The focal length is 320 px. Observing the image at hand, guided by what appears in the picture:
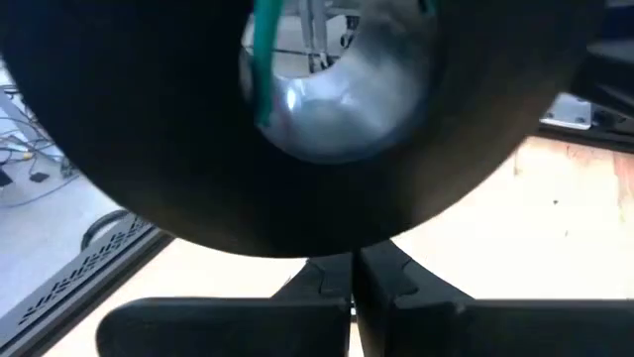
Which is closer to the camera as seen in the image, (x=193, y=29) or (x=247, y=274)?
(x=193, y=29)

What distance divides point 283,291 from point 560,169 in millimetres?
387

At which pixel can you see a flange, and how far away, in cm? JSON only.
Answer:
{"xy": [150, 149], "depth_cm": 4.0}

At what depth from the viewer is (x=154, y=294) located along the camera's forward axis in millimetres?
272

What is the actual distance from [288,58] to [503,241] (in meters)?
2.80

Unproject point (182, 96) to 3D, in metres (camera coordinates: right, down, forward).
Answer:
(-0.016, -0.010, 0.038)

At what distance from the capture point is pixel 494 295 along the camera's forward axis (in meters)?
0.24

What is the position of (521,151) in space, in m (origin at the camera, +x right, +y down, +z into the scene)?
(0.235, -0.035, 0.371)

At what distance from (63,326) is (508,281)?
13.89 inches

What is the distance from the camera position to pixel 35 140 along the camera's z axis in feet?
6.71

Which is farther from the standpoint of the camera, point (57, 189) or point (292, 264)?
point (57, 189)

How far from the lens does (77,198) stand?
1.60m

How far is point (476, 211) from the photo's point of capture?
308 millimetres

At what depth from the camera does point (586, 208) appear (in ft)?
0.98

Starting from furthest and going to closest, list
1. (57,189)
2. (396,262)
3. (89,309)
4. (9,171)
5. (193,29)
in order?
(9,171), (57,189), (89,309), (396,262), (193,29)

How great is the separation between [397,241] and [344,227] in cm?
24.4

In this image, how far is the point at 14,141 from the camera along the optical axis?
1998 millimetres

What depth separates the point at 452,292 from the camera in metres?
0.06
